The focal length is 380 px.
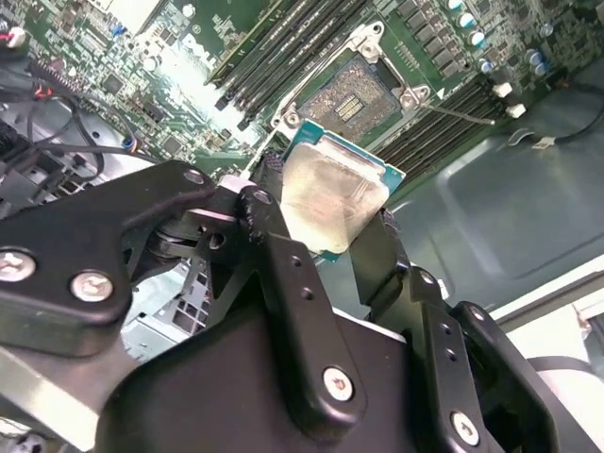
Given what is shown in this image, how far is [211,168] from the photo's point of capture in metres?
0.308

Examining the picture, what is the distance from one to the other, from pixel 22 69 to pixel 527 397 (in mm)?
342

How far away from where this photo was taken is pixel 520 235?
0.217m

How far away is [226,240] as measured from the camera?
0.348 feet

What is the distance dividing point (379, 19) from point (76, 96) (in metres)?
0.222

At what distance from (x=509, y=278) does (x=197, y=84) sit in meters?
0.238

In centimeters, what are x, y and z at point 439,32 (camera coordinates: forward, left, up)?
(24.6, -9.2, 12.8)

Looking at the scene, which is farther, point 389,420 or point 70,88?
point 70,88

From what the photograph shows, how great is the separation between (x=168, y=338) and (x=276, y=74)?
224 millimetres

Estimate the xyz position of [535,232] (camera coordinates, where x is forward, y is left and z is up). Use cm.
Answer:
(21.0, -13.3, -0.4)

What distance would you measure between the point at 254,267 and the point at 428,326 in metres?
0.045

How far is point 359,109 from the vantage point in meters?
0.273

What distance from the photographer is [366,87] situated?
0.866 feet

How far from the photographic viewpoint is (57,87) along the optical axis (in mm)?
267

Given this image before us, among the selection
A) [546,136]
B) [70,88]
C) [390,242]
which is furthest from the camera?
[70,88]

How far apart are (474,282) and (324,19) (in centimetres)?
18.9

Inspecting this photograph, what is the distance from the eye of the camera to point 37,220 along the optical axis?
6.6cm

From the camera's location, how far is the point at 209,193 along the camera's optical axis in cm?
10.3

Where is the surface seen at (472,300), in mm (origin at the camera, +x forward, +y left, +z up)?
(209, -96, -42)

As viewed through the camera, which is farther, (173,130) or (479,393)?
(173,130)

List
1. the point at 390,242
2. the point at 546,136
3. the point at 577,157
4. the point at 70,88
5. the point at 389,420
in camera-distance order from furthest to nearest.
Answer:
the point at 70,88, the point at 546,136, the point at 577,157, the point at 390,242, the point at 389,420

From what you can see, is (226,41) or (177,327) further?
(177,327)

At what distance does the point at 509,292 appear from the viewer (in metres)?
0.191
